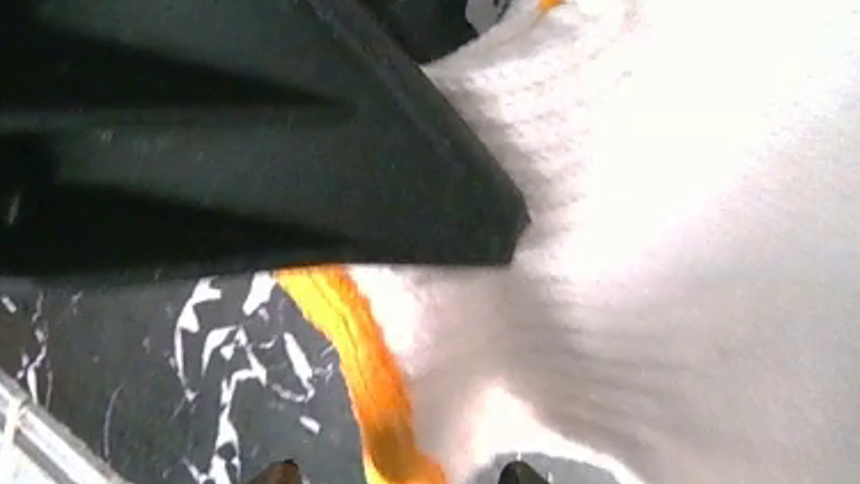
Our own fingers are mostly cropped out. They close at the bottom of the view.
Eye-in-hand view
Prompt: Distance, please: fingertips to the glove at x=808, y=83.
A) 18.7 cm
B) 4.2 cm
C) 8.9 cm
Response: C

